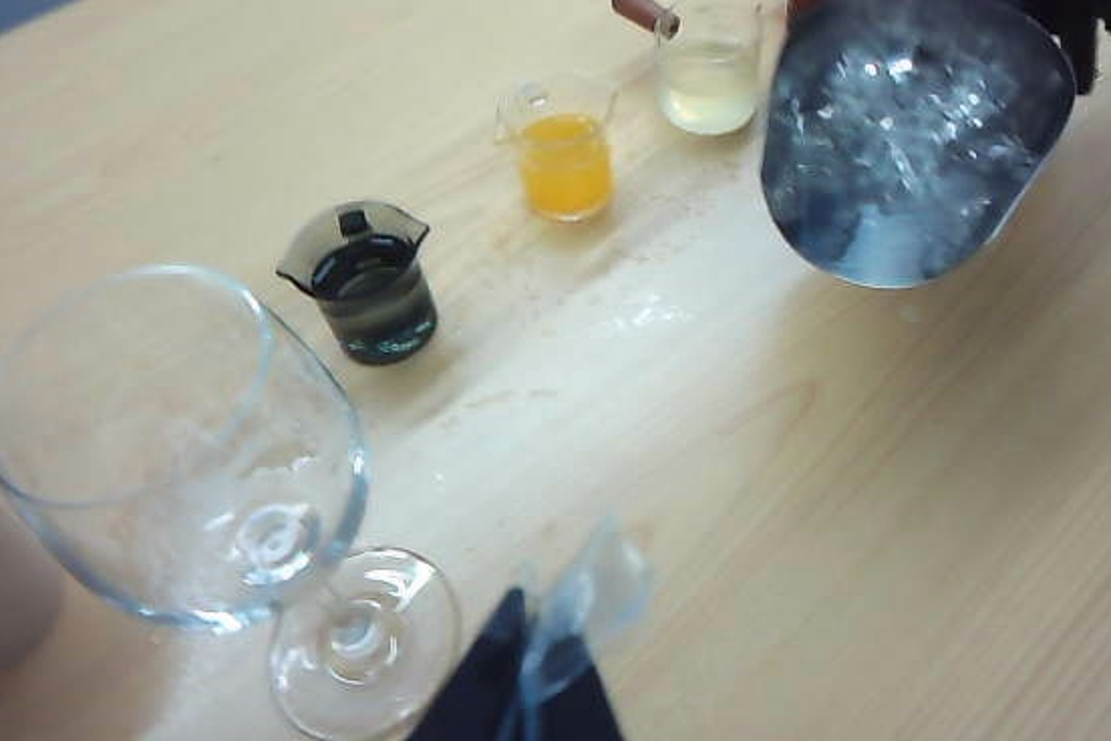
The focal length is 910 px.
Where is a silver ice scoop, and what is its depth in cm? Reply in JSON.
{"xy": [920, 101], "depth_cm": 38.2}
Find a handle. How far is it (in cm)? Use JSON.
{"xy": [643, 11], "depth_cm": 54.4}
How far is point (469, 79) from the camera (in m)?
0.580
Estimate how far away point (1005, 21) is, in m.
0.388
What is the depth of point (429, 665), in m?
0.357
